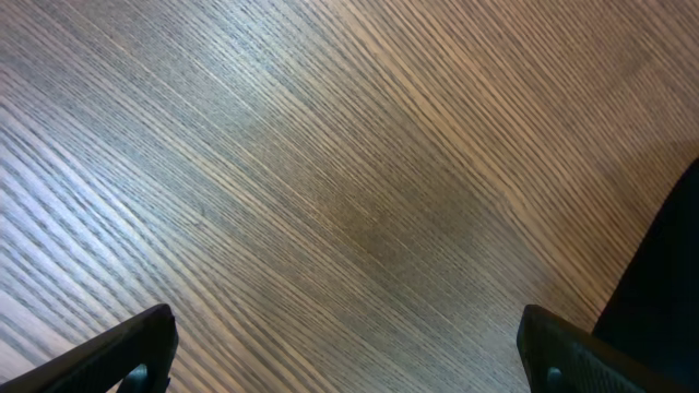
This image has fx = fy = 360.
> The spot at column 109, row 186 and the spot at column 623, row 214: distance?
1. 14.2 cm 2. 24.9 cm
2
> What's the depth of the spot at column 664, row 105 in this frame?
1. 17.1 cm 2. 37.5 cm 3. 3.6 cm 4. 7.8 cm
1
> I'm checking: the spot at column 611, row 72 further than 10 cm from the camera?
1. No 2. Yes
2
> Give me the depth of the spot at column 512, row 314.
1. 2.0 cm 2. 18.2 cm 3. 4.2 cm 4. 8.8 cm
2
